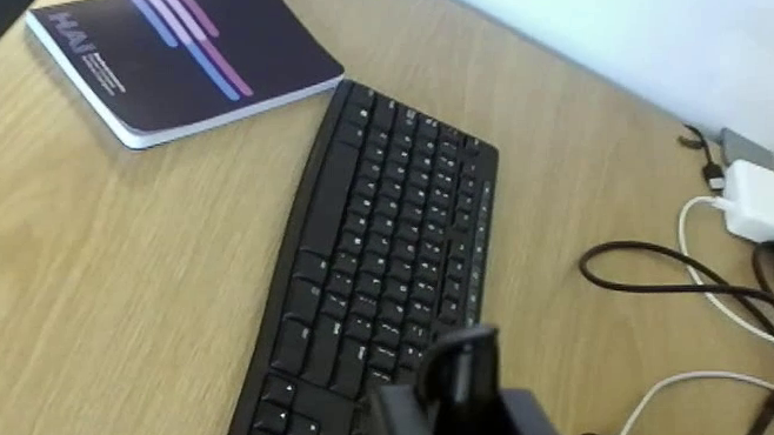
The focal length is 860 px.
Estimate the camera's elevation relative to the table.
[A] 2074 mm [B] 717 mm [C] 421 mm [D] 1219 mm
[C]

